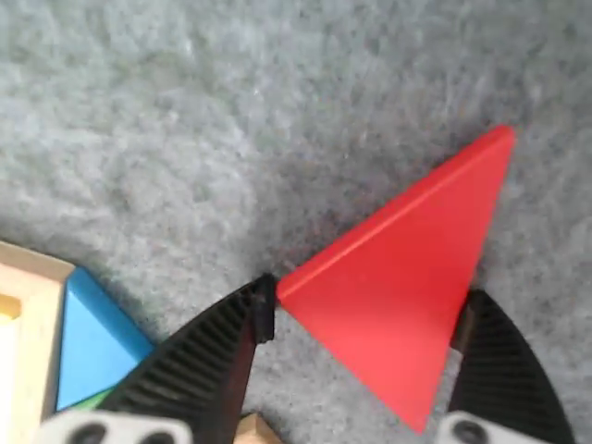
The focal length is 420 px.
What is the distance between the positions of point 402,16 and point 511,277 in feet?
0.240

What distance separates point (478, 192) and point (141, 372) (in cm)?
8.1

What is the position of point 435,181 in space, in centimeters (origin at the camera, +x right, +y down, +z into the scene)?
(3.2, -0.8, 9.5)

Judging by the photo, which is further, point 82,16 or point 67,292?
point 67,292

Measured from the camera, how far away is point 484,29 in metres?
0.088

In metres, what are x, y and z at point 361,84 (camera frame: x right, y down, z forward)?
(0.016, -0.030, 0.094)

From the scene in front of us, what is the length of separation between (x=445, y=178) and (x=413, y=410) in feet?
0.243

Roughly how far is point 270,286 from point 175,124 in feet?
0.155

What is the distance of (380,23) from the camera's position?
89mm

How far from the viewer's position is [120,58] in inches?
3.67

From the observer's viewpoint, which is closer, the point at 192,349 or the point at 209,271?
the point at 192,349

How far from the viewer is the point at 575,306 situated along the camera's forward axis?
11.6 cm

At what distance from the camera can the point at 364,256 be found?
4.06 inches

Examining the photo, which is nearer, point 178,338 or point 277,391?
point 178,338

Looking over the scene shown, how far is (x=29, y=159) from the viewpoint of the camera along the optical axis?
4.08 inches

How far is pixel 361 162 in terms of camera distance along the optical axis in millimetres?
102

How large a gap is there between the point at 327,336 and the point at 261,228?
3.4 cm

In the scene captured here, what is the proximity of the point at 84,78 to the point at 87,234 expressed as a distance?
4.1cm

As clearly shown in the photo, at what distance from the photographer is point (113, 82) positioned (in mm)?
95

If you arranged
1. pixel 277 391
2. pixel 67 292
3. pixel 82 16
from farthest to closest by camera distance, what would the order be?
pixel 277 391
pixel 67 292
pixel 82 16

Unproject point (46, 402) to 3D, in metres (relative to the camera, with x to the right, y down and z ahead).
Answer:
(-0.074, 0.056, 0.127)

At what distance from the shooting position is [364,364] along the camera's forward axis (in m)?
0.117

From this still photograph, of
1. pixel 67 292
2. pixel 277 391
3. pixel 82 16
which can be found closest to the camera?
pixel 82 16
